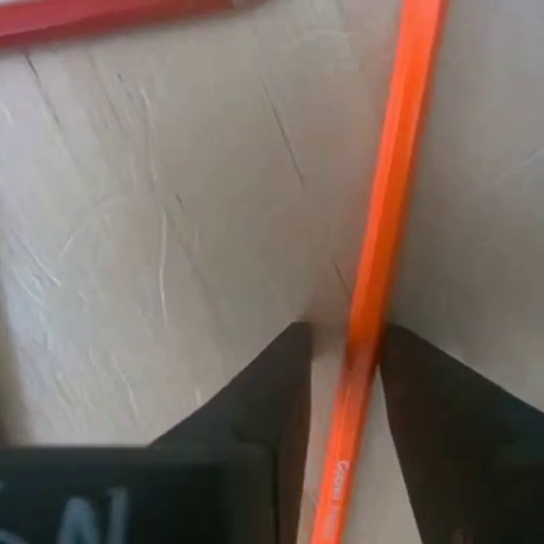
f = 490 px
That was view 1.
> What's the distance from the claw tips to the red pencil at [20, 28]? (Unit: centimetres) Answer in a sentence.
Distance is 9.0cm.
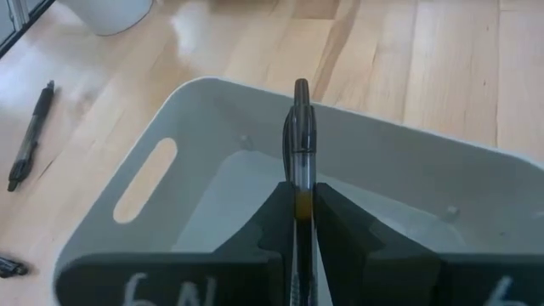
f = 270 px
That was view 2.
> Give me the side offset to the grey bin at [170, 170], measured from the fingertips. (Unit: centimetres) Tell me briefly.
Estimate: 8.2cm to the left.
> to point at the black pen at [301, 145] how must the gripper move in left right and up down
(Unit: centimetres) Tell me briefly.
Roughly 0.1cm to the right and 2.2cm up.
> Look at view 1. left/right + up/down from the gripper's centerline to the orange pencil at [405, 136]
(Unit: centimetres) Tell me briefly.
Approximately 0.8cm to the right and 4.7cm up.
